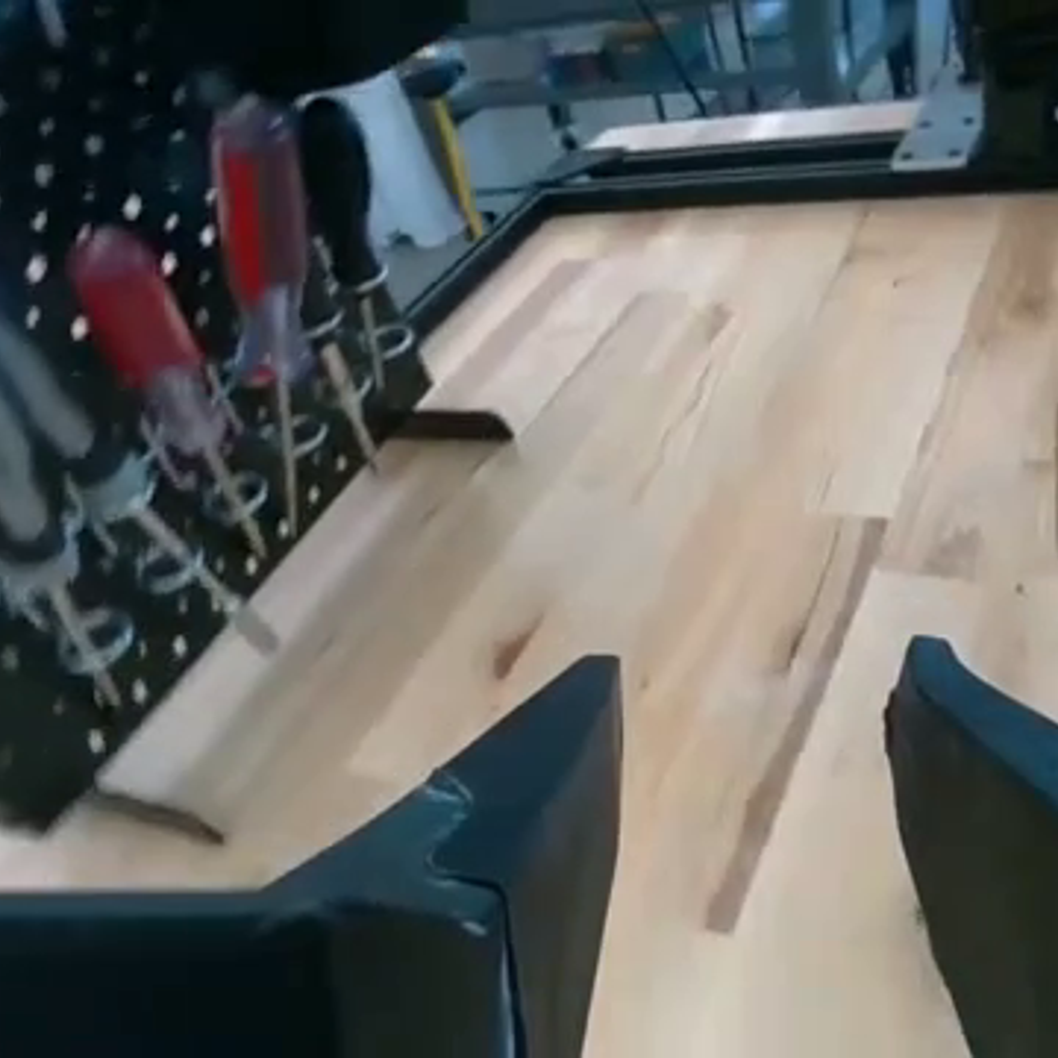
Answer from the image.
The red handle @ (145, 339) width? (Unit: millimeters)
I'd say 26 millimetres.

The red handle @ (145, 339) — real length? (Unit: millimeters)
Maybe 50 millimetres.

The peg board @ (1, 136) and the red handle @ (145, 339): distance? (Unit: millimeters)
roughly 108 millimetres

